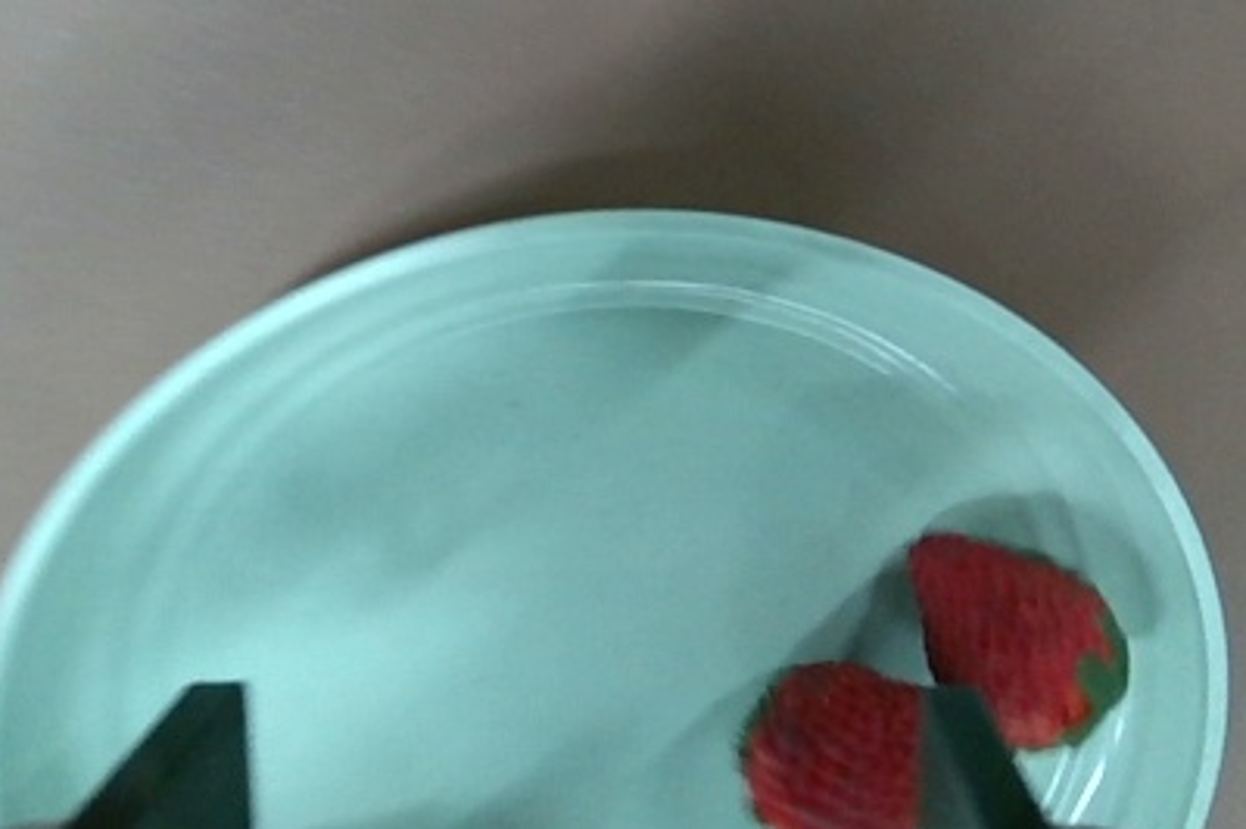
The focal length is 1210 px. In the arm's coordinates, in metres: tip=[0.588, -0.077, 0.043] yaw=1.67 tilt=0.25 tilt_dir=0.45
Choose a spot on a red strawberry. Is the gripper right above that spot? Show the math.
Red strawberry: pixel (830, 733)
Spot straight below the gripper: (580, 561)
Error right in the picture ≈ 0.037 m
Error up in the picture ≈ -0.018 m
Picture right, in the arm's axes = (cos(yaw), sin(yaw)) = (cos(1.67), sin(1.67)) = (-0.099, 0.995)
Picture up, in the arm's axes = (-sin(yaw), cos(yaw)) = (-0.995, -0.099)
Move = error right · picture right + error up · picture up = 0.037 · (-0.099, 0.995) + (-0.018) · (-0.995, -0.099) = (0.014, 0.039) m
New position = tip + move = (0.588, -0.077) + (0.014, 0.039) = (0.602, -0.038) m
Length of the move = √(0.014² + 0.039²) = 0.041 m
Lined up (within 0.02 m)? 0.041 ≥ 0.02, so no
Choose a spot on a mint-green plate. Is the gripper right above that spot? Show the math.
Mint-green plate: pixel (506, 506)
Spot straight below the gripper: (580, 561)
Error right in the picture ≈ -0.011 m
Error up in the picture ≈ 0.011 m
Picture right, in the arm's axes = (cos(yaw), sin(yaw)) = (cos(1.67), sin(1.67)) = (-0.099, 0.995)
Picture up, in the arm's axes = (-sin(yaw), cos(yaw)) = (-0.995, -0.099)
Move = error right · picture right + error up · picture up = -0.011 · (-0.099, 0.995) + 0.011 · (-0.995, -0.099) = (-0.010, -0.012) m
New position = tip + move = (0.588, -0.077) + (-0.010, -0.012) = (0.578, -0.089) m
Length of the move = √((-0.010)² + (-0.012)²) = 0.016 m
Lined up (within 0.02 m)? 0.016 < 0.02, so yes
